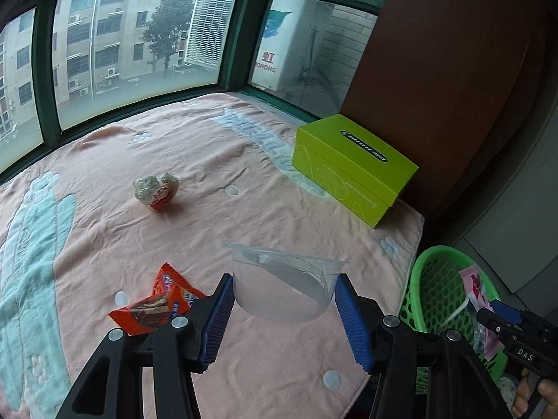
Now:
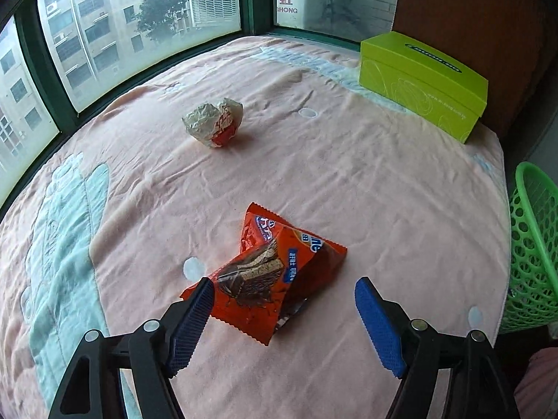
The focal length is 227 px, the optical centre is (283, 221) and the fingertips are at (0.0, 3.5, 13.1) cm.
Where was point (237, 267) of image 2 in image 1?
[143, 304]
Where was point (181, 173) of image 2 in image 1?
[126, 225]
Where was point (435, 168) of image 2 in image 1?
[328, 252]
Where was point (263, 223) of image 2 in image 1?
[167, 280]
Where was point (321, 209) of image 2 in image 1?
[213, 276]
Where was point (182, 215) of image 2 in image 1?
[121, 259]
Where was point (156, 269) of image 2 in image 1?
[98, 293]
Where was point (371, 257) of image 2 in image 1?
[241, 317]
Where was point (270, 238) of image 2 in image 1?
[168, 291]
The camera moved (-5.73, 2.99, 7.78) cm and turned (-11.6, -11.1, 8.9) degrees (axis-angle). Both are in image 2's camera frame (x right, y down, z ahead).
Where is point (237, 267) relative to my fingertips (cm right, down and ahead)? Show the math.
Match in image 1: (143, 304)
Lens distortion: too large to triangulate
Depth ≈ 13.7 cm
Right of the camera = (x − centre x) × depth ÷ focal length = (237 − 283) × 13.7 ÷ 227 = -2.8 cm
Down from the camera = (y − centre y) × depth ÷ focal length = (267 − 221) × 13.7 ÷ 227 = 2.8 cm
From the fingertips = (right, down, depth) − fingertips = (-2.8, 2.8, 13.7) − (0.0, 3.5, 13.1) = (-2.8, -0.7, 0.6) cm
Between the fingers? maybe
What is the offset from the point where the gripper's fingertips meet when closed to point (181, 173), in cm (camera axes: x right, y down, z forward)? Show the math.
Match in image 1: (126, 225)
Lens distortion: too large to triangulate
Depth ≈ 22.1 cm
Right of the camera ≈ -10.8 cm
Down from the camera ≈ -5.1 cm
From the fingertips = (right, down, depth) − fingertips = (-10.8, -5.1, 22.1) − (0.0, 3.5, 13.1) = (-10.8, -8.6, 9.0) cm
Between the fingers? no
